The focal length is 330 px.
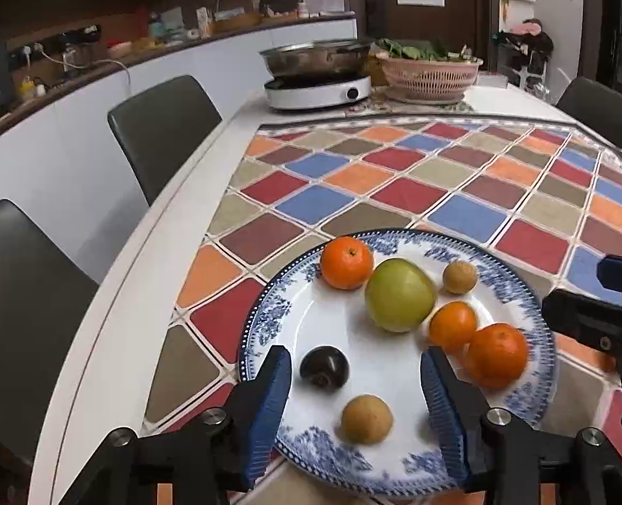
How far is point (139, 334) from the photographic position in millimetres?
258

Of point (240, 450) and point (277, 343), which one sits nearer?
point (240, 450)

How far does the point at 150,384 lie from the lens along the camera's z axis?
21.7cm

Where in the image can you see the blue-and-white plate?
(538, 330)

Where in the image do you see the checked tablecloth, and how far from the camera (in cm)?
[468, 184], 36.6 cm

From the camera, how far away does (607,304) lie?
8.3 cm

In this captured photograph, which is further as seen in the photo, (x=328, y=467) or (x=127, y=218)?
(x=127, y=218)

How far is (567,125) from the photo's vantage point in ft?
1.810

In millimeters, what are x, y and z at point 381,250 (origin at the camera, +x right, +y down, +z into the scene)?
(60, -2, 281)

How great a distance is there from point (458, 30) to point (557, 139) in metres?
1.939

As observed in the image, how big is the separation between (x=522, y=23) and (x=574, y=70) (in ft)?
1.767

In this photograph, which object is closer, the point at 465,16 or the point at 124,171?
the point at 124,171

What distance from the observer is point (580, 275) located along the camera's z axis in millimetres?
228

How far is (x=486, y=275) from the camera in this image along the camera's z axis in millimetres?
237

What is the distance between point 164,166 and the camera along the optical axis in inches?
27.83

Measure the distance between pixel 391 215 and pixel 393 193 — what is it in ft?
0.147

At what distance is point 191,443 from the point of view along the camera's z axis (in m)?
0.069

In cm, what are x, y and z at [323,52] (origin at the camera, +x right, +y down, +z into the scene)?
(1.2, -40.8, 58.8)

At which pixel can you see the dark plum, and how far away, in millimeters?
(325,366), 185 millimeters

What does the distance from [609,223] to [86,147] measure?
121.6 centimetres
